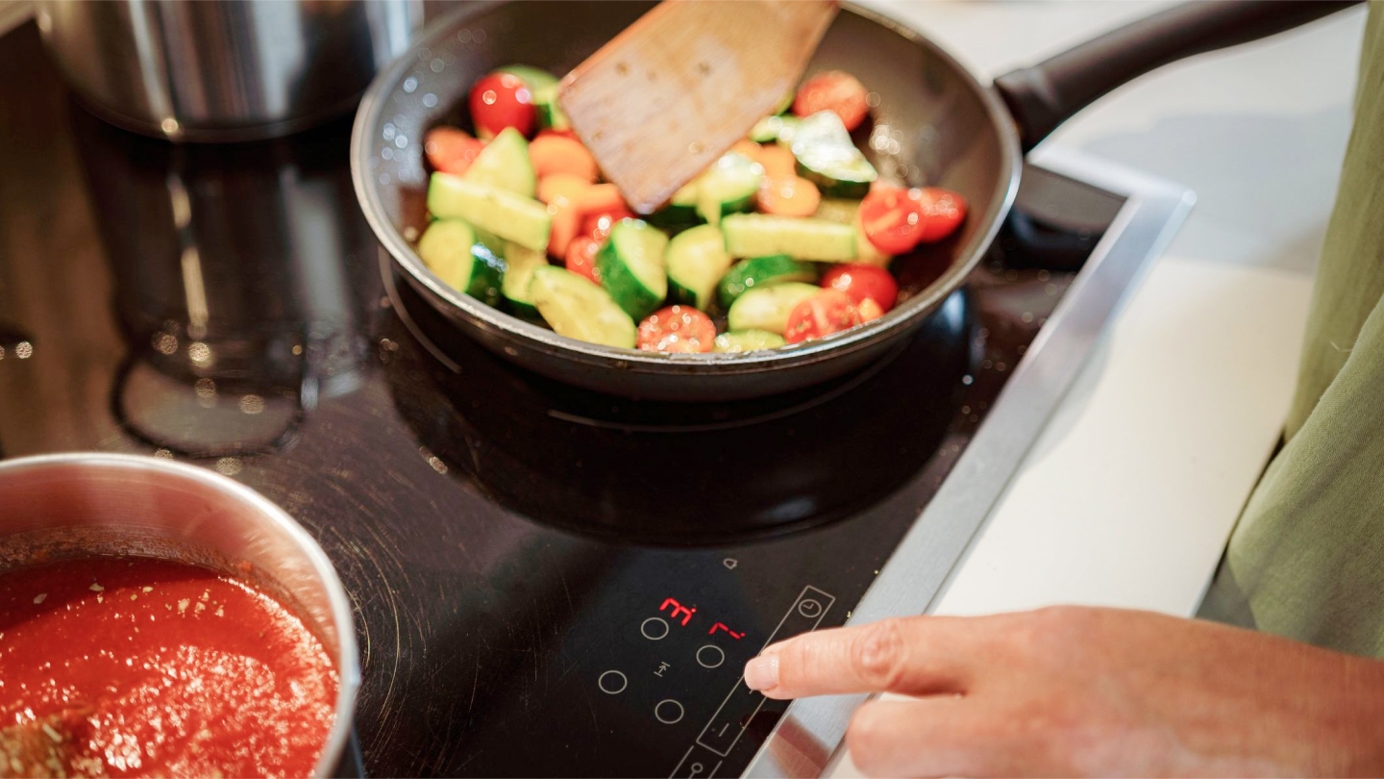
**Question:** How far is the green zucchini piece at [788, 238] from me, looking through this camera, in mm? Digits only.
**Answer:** 658

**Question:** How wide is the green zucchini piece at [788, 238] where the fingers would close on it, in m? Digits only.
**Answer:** 0.015

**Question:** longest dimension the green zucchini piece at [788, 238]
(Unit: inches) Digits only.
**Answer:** 2.2

